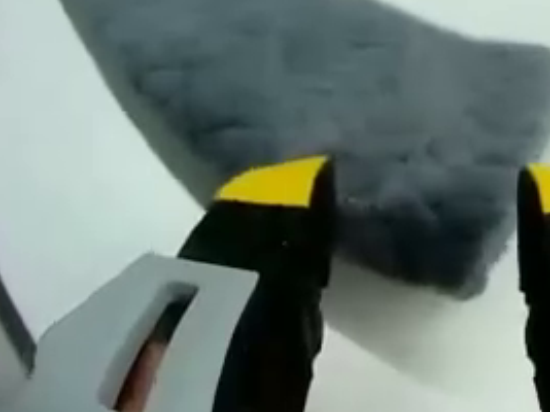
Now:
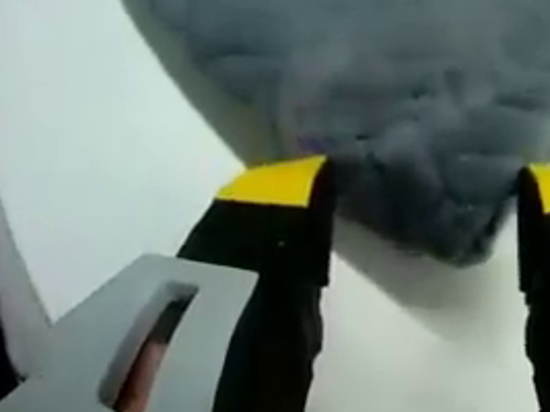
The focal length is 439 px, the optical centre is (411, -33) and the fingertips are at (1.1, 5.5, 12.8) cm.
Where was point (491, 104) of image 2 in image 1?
[471, 163]
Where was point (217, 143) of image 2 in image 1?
[190, 203]
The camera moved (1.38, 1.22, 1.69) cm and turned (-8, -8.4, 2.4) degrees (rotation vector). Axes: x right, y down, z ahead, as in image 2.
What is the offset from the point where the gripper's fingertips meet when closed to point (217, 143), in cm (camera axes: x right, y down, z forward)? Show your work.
In image 1: (190, 203)
Lens distortion: too large to triangulate
Depth by eye ≈ 14.2 cm
Right of the camera ≈ -7.2 cm
Down from the camera ≈ 6.5 cm
From the fingertips = (right, down, depth) - fingertips = (-7.2, 6.5, 14.2) - (1.1, 5.5, 12.8) = (-8.3, 1.0, 1.4) cm
Between the fingers? no
